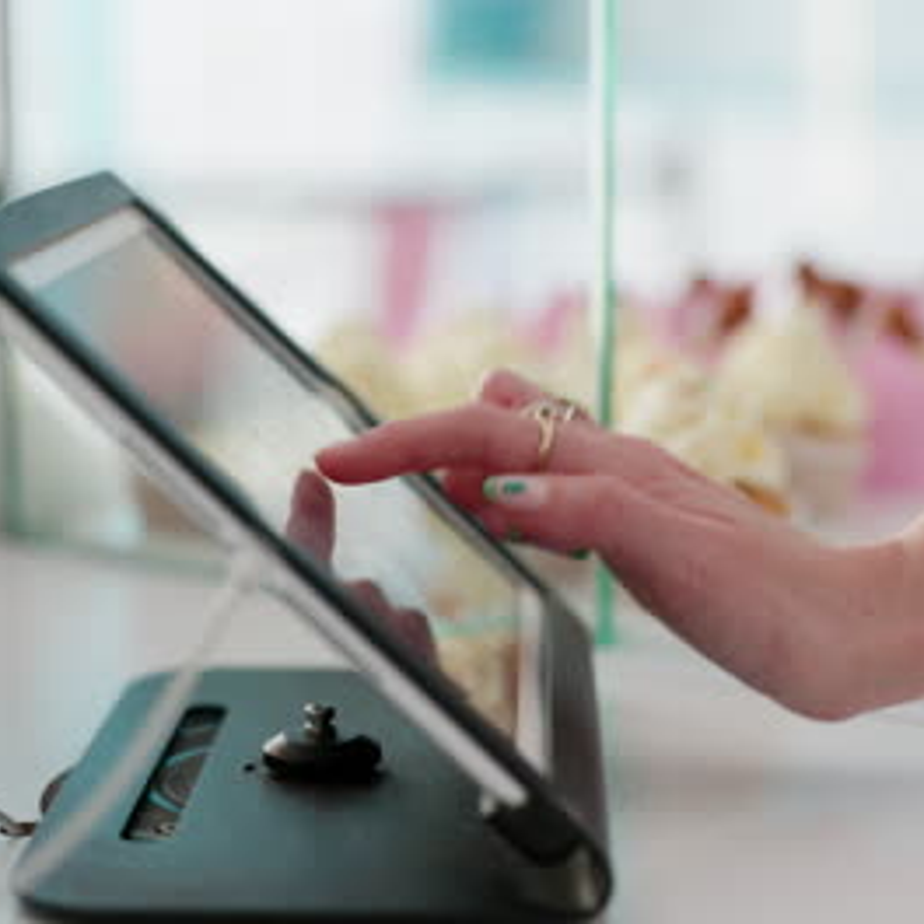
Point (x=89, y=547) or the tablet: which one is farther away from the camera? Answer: point (x=89, y=547)
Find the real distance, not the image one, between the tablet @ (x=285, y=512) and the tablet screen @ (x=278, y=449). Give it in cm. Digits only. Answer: 10
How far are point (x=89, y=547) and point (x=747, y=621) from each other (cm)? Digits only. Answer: 50
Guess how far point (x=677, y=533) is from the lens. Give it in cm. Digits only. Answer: 84
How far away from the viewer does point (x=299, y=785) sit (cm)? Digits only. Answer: 83
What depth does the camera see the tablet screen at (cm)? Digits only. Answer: 89
